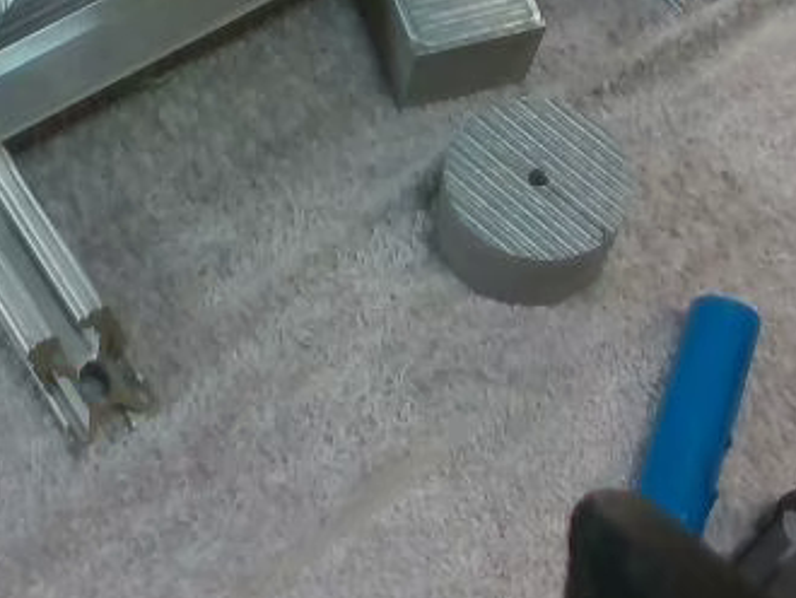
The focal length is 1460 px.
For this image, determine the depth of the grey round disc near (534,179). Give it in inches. approx. 15.2 in
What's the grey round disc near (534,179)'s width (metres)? approx. 0.046 m
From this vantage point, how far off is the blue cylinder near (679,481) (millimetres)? approx. 361 mm
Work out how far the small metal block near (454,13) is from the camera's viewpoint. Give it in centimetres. approx. 41.1 cm
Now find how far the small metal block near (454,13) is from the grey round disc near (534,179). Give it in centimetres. approx. 5.5 cm
